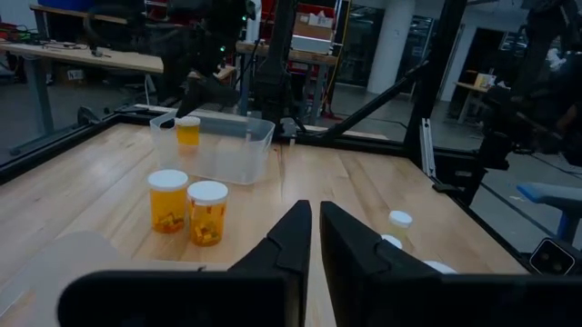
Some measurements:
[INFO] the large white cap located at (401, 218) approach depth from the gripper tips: 220 millimetres
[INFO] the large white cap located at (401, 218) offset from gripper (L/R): right 121 millimetres
